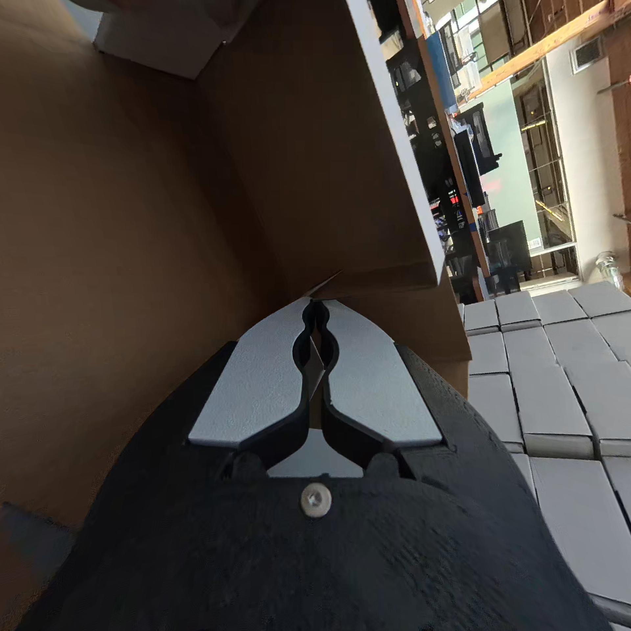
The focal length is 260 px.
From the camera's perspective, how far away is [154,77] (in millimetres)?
141

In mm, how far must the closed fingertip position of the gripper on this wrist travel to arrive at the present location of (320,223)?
45

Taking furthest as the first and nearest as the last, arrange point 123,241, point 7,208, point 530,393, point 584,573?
point 530,393
point 584,573
point 123,241
point 7,208

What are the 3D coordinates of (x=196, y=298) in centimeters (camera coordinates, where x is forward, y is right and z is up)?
(13.3, -6.0, 0.9)

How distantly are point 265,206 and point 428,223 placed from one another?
10.9cm

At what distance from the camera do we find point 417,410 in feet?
0.233

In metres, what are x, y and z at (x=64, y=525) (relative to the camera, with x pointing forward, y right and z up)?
(0.082, -0.078, -0.065)

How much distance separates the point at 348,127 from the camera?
116 millimetres

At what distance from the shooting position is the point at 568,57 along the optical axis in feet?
15.822

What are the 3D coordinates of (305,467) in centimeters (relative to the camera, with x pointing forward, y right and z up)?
(17.0, -0.7, -9.8)

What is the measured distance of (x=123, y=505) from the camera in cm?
5.2

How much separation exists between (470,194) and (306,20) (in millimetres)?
1800

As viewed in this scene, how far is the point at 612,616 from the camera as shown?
0.177 metres

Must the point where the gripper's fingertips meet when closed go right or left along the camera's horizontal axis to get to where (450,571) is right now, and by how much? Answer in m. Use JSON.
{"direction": "right", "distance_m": 0.021}

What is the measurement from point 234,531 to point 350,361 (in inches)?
2.11

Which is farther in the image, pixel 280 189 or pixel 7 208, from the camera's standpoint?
pixel 280 189

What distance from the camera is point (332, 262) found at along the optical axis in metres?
0.157

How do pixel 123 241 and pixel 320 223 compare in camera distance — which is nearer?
pixel 123 241

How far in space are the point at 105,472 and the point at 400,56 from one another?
209.7 cm

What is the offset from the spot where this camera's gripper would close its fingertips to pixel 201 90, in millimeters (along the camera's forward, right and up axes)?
(15, -69, 128)

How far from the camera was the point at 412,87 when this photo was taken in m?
1.342

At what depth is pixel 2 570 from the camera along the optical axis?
0.071 meters

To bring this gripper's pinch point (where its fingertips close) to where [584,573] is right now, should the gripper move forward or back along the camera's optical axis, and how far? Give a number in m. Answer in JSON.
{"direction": "forward", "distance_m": 0.049}

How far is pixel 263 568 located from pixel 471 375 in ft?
1.400

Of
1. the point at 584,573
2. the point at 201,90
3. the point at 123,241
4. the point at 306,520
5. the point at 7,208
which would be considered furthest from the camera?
the point at 584,573

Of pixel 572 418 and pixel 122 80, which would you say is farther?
pixel 572 418

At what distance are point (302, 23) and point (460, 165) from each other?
161.7cm
